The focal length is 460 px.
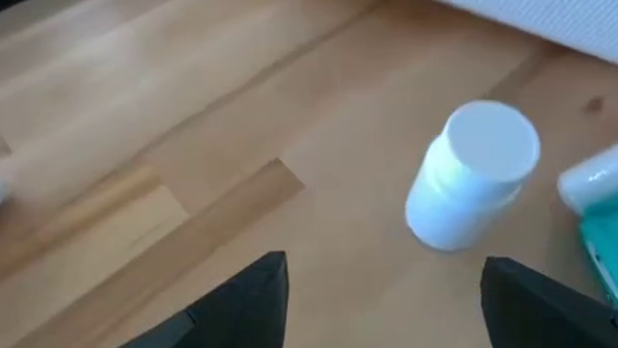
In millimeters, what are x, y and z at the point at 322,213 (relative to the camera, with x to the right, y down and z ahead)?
(7, 20, 226)

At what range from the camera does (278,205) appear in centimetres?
22.9

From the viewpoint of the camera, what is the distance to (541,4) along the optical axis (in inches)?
9.04

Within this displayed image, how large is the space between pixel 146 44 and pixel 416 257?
0.651 ft

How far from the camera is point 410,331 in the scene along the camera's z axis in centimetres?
19.8

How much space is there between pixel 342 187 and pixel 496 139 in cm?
9.0

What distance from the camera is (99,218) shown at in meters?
0.227

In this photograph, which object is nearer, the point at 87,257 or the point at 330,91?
the point at 87,257

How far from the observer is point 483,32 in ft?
0.925

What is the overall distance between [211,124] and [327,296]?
0.369ft

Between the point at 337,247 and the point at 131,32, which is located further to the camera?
the point at 131,32

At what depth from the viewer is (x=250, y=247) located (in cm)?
21.8

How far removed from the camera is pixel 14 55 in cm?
27.5

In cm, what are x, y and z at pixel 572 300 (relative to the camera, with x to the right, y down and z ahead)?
(4.6, 2.2, 7.5)

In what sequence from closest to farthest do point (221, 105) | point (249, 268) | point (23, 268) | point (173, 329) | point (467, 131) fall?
1. point (173, 329)
2. point (249, 268)
3. point (467, 131)
4. point (23, 268)
5. point (221, 105)

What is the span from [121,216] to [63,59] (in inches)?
4.33

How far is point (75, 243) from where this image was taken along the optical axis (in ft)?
0.724

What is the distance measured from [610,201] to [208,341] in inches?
7.94

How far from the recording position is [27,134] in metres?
0.250

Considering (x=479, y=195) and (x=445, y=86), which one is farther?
(x=445, y=86)

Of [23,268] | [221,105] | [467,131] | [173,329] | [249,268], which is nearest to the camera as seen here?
[173,329]

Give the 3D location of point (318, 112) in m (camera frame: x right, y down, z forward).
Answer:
(0.006, -0.034, 0.254)

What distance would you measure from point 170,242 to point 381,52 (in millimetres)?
161
